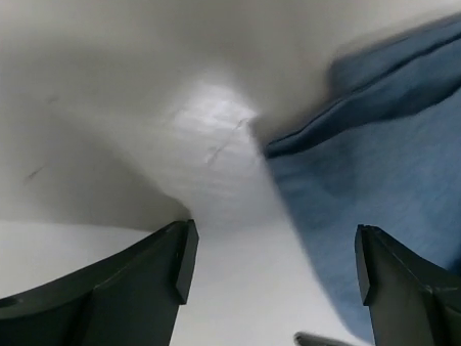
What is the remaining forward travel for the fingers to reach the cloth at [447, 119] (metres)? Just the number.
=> 0.031
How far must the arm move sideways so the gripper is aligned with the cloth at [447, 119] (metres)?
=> right 0.064
